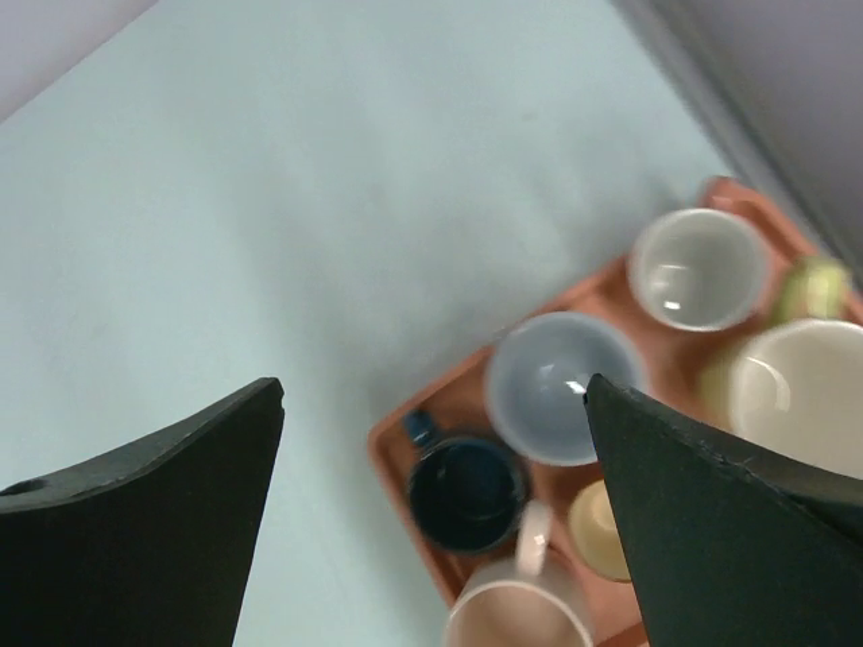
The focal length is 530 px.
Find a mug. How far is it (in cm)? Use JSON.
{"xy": [468, 485], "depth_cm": 36.0}
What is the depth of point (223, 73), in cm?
51.1
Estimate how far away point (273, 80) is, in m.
0.495
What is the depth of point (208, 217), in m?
0.497
